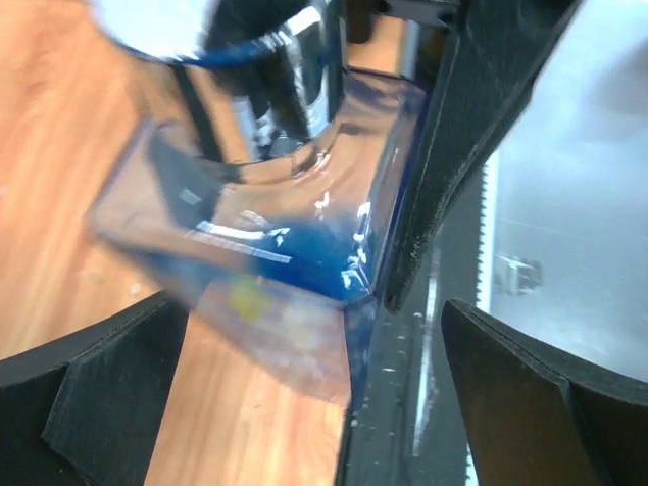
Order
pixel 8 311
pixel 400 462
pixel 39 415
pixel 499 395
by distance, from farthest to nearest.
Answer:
pixel 400 462
pixel 8 311
pixel 499 395
pixel 39 415

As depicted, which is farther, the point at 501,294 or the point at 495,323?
the point at 501,294

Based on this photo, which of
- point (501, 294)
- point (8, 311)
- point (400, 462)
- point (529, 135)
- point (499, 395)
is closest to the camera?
point (499, 395)

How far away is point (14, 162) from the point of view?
0.400 metres

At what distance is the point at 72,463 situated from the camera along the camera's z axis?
8.2cm

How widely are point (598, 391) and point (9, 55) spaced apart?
548 mm

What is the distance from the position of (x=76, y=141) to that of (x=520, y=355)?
449 mm

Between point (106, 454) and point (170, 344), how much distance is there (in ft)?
0.143

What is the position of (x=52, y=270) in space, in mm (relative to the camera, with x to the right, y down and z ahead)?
(-240, 24, 382)

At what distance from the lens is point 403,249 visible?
0.334 feet

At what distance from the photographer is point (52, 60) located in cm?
43.8

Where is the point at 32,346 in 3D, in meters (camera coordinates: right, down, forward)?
(-0.245, 0.087, 0.361)

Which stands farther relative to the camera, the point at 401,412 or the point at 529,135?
the point at 529,135

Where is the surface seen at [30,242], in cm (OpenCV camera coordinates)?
(-26.2, 0.0, 38.4)

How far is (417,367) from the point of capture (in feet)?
1.421

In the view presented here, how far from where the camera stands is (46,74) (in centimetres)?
43.3

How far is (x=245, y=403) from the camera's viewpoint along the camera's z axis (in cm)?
38.8

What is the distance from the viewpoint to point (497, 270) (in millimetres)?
487

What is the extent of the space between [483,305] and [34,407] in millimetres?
457

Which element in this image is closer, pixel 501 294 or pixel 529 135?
pixel 501 294

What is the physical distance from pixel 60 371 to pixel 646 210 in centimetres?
66.9

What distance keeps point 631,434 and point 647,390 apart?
25 mm

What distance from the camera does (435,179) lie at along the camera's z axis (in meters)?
0.095
